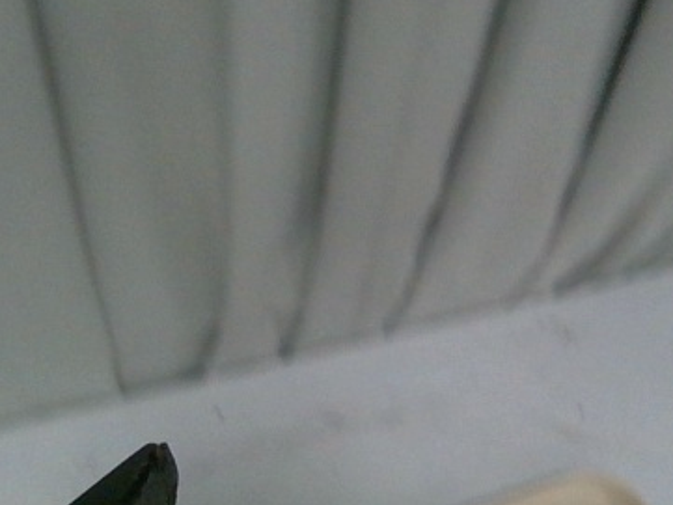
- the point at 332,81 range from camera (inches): 13.8
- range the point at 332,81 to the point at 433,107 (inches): 2.0
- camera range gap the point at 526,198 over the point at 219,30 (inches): 4.8
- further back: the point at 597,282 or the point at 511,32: point at 597,282
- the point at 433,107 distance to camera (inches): 14.2
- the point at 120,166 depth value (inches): 13.6
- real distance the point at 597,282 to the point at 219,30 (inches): 14.6
